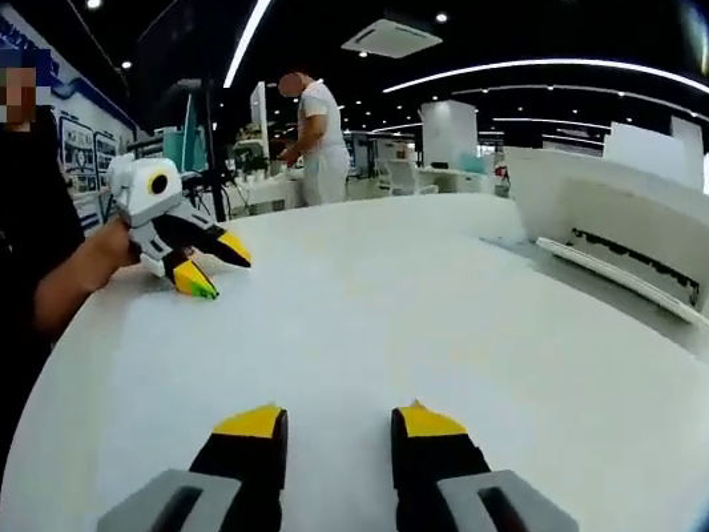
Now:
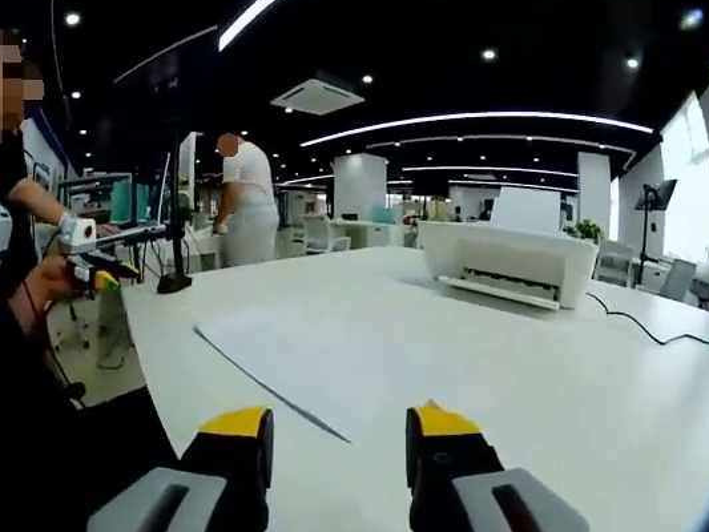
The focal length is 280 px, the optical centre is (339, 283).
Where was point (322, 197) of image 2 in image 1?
[411, 145]
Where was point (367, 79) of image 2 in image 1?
[442, 17]
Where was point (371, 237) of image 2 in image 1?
[461, 186]
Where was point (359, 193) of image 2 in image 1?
[449, 141]
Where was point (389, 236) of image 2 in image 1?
[479, 186]
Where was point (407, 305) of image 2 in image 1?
[477, 284]
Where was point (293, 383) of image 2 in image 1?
[135, 454]
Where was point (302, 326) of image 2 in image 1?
[260, 316]
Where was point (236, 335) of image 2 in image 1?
[160, 323]
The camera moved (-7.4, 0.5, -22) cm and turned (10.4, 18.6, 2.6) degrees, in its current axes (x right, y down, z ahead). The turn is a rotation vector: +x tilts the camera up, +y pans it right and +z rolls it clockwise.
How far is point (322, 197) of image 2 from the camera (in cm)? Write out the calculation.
In image 1: (411, 145)
Lens distortion: too large to triangulate
Estimated depth ≈ 571.4 cm
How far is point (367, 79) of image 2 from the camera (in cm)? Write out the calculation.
In image 1: (442, 17)
Lens distortion: too large to triangulate
Estimated depth ≈ 273.3 cm
